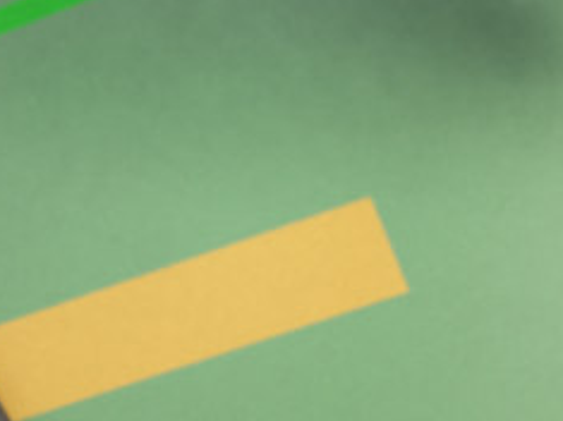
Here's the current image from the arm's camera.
Along the camera's viewing axis, the surface at (271, 92) is 17 cm out.
The estimated depth of the surface at (41, 261) from the camera is 18 cm.
The camera is separated from the surface at (221, 151) by 17 cm.
From the lens, the surface at (310, 94) is about 17 cm away.
The image puts the surface at (315, 25) at a depth of 17 cm.
In this image, the depth of the surface at (370, 221) is roughly 18 cm.
The distance separating the surface at (315, 25) and the surface at (41, 261) is roughly 5 cm.
